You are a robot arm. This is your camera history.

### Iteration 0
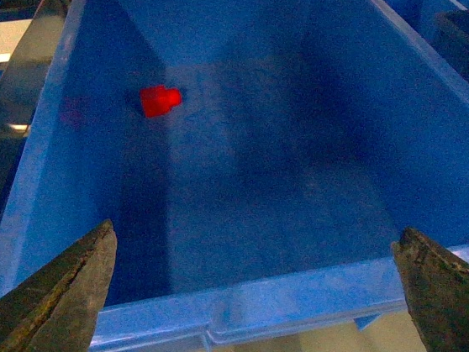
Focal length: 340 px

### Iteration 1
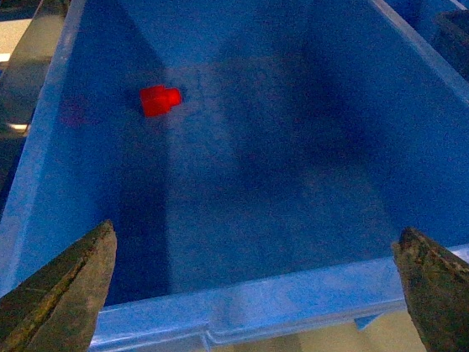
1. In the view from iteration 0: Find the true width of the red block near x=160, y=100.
2.4 in
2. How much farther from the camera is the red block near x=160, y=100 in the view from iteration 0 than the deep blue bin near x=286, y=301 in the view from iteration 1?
13.3 in
